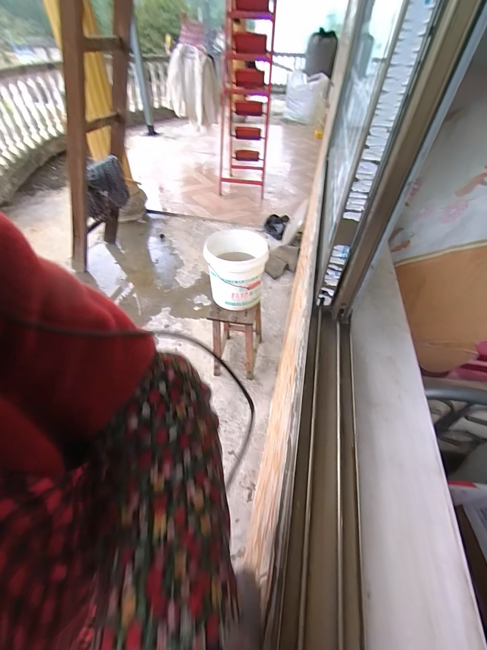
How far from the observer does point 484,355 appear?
28.16 inches

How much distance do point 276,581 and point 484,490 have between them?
494mm

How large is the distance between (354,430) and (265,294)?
6.252ft

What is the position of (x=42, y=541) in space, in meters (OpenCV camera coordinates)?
(-0.112, 0.121, 0.155)

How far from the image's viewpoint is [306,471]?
0.304 metres

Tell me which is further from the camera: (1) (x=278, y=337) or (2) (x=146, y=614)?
(1) (x=278, y=337)

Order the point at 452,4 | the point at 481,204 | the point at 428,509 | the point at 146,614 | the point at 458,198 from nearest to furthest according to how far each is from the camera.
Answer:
1. the point at 146,614
2. the point at 452,4
3. the point at 428,509
4. the point at 481,204
5. the point at 458,198

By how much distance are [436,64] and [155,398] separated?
366 mm

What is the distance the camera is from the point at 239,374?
1.566m

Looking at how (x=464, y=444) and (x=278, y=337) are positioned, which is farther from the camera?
(x=278, y=337)

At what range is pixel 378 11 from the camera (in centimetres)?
75.7

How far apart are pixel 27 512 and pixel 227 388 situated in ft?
4.652

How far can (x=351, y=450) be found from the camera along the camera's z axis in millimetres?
322

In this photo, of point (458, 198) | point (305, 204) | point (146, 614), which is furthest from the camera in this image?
point (305, 204)

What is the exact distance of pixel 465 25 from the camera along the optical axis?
8.50 inches

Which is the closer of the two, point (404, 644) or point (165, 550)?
point (165, 550)

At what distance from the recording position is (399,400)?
379 millimetres

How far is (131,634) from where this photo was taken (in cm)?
14.9

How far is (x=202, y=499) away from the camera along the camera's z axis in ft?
0.671

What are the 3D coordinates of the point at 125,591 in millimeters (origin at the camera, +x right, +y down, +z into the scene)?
(-68, 154, 161)

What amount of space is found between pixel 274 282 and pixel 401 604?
217.0 centimetres

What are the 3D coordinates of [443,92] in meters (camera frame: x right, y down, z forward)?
(0.185, -0.214, 0.257)

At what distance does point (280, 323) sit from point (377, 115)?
1592 millimetres
